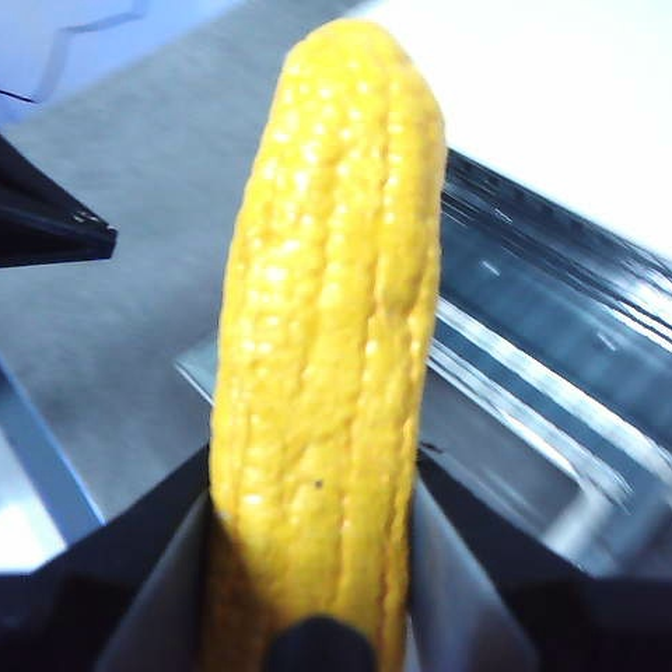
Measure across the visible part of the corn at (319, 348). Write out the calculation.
Actual size ≈ 3.3 cm
Edge pixels: (219, 339), (424, 359)
Apparent size = √((424 − 219)² + (359 − 339)²) = 206 px
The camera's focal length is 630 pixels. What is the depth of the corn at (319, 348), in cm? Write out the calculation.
Depth = focal length × actual size ÷ apparent size = 630 × 3.3 ÷ 206 = 10.1 cm
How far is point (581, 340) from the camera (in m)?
0.407
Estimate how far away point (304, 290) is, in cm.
9.5
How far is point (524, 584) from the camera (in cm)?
7.9
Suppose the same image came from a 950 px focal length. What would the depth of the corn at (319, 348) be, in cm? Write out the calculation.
Depth = focal length × actual size ÷ apparent size = 950 × 3.3 ÷ 206 = 15.2 cm
